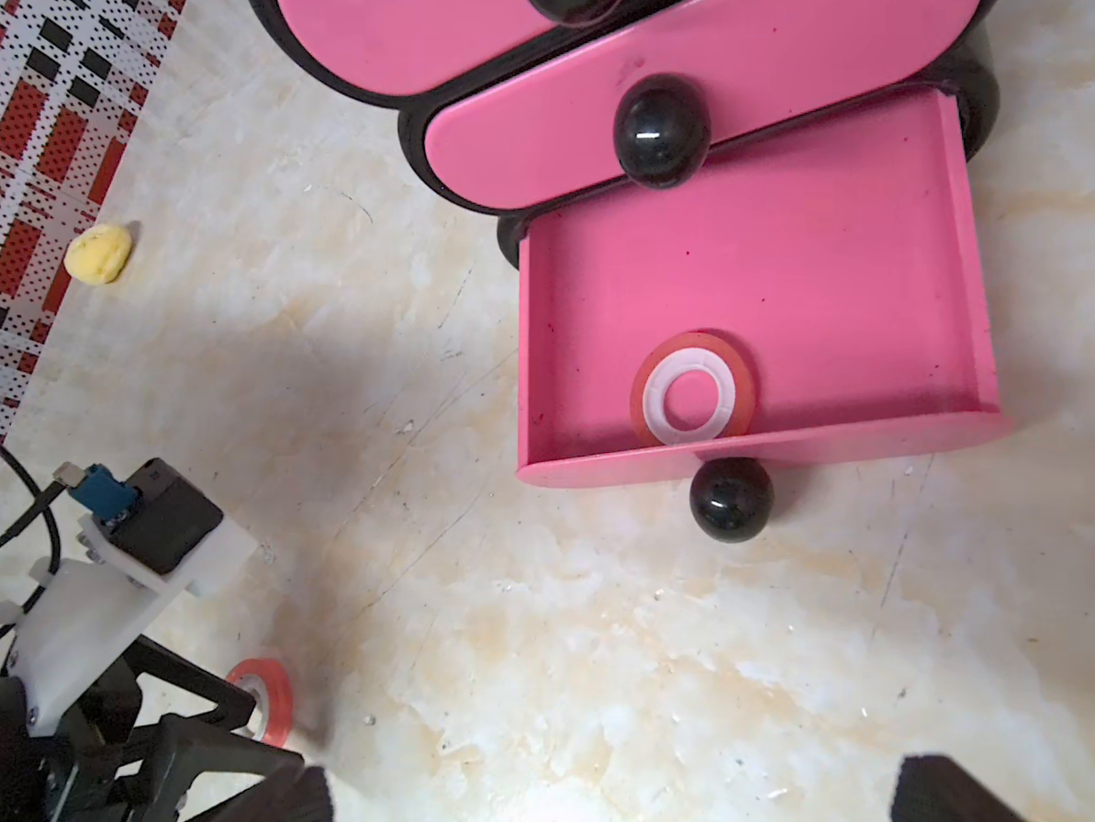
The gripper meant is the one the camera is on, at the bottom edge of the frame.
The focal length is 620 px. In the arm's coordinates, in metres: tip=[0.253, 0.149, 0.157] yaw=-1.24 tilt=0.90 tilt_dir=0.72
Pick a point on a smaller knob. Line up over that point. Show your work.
Smaller knob: at (656, 132)
Spot straight below the gripper: (787, 750)
Gap right in the image: about -0.004 m
Gap up in the image: about 0.166 m
Image right, in the arm's axes = (cos(yaw), sin(yaw)) = (cos(-1.24), sin(-1.24)) = (0.325, -0.946)
Image up, in the arm's axes = (-sin(yaw), cos(yaw)) = (0.946, 0.325)
Move = gap right * image right + gap up * image up = -0.004 * (0.325, -0.946) + 0.166 * (0.946, 0.325) = (0.156, 0.058) m
Target = tip + move = (0.253, 0.149) + (0.156, 0.058) = (0.409, 0.207) m
Length of the move = sqrt(0.156^2 + 0.058^2) = 0.166 m
Lined up to begin with (within 0.02 m)? 0.166 >= 0.02, so no
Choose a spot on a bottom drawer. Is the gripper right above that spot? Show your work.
Bottom drawer: at (810, 251)
Spot straight below the gripper: (787, 750)
Gap right in the image: about 0.028 m
Gap up in the image: about 0.180 m
Image right, in the arm's axes = (cos(yaw), sin(yaw)) = (cos(-1.24), sin(-1.24)) = (0.325, -0.946)
Image up, in the arm's axes = (-sin(yaw), cos(yaw)) = (0.946, 0.325)
Move = gap right * image right + gap up * image up = 0.028 * (0.325, -0.946) + 0.180 * (0.946, 0.325) = (0.179, 0.032) m
Target = tip + move = (0.253, 0.149) + (0.179, 0.032) = (0.432, 0.181) m
Length of the move = sqrt(0.179^2 + 0.032^2) = 0.182 m
Lined up (within 0.02 m)? 0.182 >= 0.02, so no
